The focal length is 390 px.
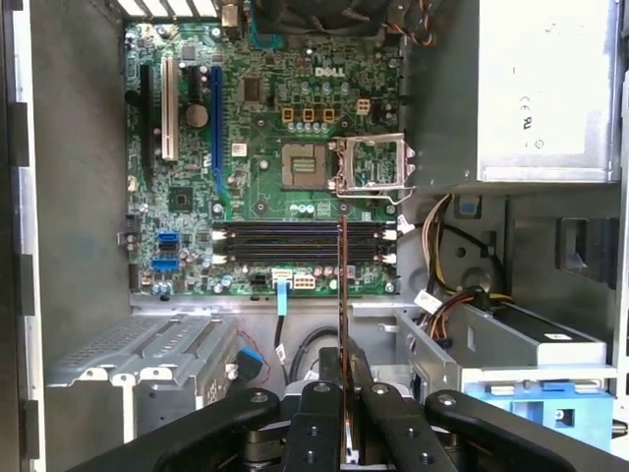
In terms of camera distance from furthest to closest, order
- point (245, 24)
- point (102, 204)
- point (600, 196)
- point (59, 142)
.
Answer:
point (245, 24), point (102, 204), point (59, 142), point (600, 196)

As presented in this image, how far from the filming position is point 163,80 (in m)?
0.330

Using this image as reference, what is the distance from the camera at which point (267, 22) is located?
0.281m

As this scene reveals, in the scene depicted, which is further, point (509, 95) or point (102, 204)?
point (102, 204)

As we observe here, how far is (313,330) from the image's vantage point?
37.6 cm

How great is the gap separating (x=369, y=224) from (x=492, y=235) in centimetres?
12.4

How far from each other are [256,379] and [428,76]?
30.6 cm

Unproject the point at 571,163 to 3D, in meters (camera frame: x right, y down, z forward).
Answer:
(0.144, -0.043, 0.217)

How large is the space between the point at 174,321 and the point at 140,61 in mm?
232

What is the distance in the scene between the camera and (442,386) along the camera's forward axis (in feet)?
0.808

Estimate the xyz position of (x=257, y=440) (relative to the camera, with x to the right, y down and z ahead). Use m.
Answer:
(-0.015, 0.053, 0.102)

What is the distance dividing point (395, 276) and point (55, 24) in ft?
1.053

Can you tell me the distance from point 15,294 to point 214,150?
19.2 centimetres

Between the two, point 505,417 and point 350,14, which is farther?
point 350,14

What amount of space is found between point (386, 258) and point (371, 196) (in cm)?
5.7

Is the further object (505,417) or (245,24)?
(245,24)

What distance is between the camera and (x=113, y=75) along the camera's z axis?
32.7 cm

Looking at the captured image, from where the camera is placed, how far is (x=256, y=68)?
0.346 metres

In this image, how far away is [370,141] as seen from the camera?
340 mm

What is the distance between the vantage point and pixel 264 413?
103 millimetres

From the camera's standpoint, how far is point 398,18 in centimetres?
30.3

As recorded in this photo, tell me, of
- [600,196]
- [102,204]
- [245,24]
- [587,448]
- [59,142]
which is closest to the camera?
[587,448]

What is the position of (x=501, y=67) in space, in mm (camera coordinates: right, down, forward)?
(102, -95, 212)
